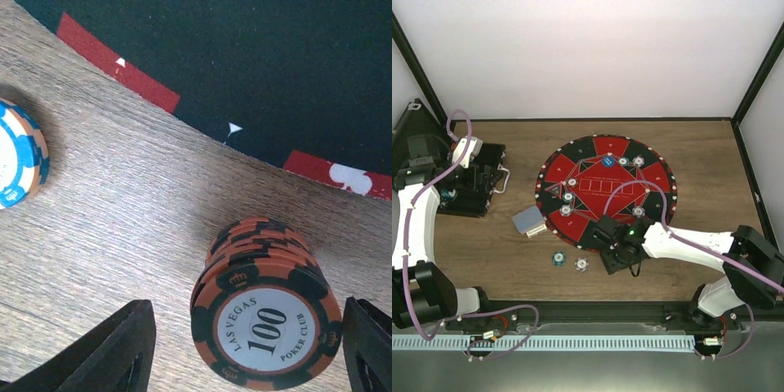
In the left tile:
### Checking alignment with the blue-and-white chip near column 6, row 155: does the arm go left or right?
I'd say left.

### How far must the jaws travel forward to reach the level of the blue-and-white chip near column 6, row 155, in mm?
Around 32 millimeters forward.

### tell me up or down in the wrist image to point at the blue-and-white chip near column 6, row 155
The answer is up.

